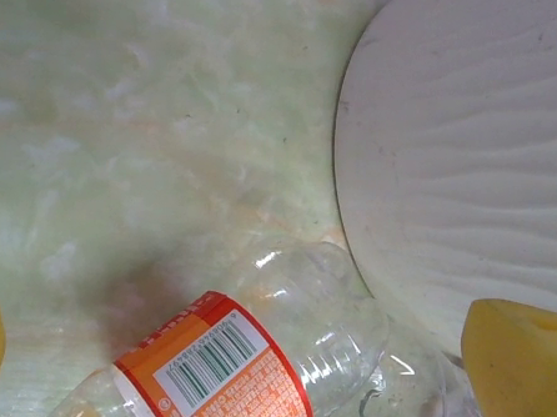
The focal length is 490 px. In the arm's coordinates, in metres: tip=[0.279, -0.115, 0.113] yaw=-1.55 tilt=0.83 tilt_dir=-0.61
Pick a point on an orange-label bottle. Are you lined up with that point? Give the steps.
Orange-label bottle: pixel (214, 377)
Spot straight below the gripper: (84, 250)
Offset right in the picture ≈ 0.025 m
Offset up in the picture ≈ -0.034 m
Picture right, in the arm's axes = (cos(yaw), sin(yaw)) = (cos(-1.55), sin(-1.55)) = (0.021, -1.000)
Picture up, in the arm's axes = (-sin(yaw), cos(yaw)) = (1.000, 0.021)
Move = offset right * picture right + offset up * picture up = 0.025 * (0.021, -1.000) + (-0.034) * (1.000, 0.021) = (-0.033, -0.026) m
Target = tip + move = (0.279, -0.115) + (-0.033, -0.026) = (0.246, -0.141) m
Length of the move = sqrt((-0.033)^2 + (-0.026)^2) = 0.042 m
Lined up (within 0.02 m)? 0.042 >= 0.02, so no
